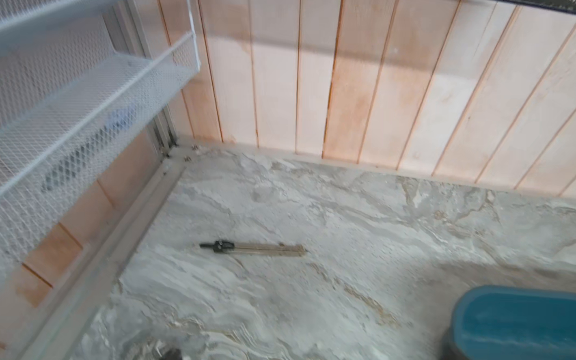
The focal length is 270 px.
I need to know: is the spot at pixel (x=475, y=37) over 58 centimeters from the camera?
No

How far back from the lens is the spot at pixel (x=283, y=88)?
41.5 centimeters

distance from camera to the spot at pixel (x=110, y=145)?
25.8 centimeters

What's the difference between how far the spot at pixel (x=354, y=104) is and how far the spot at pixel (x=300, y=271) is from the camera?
9.0 centimeters

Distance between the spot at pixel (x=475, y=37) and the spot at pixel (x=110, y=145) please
41.6 centimeters

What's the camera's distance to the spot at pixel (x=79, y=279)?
31.9 centimeters

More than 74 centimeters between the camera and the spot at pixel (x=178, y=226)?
No

